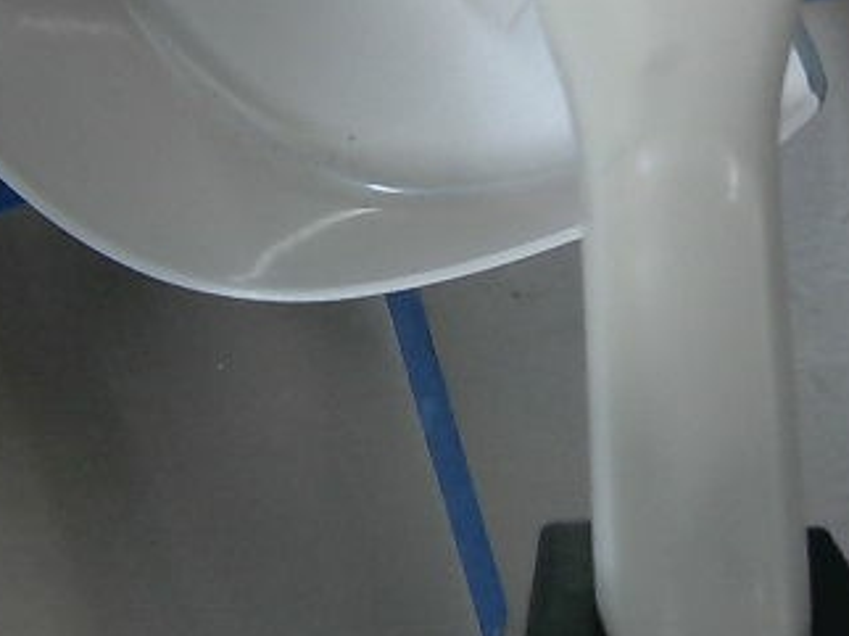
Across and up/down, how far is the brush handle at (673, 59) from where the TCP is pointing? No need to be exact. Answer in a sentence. The in-plane displacement between the gripper axis and the brush handle at (673, 59) amounts to 4 mm to the left and 71 mm up.
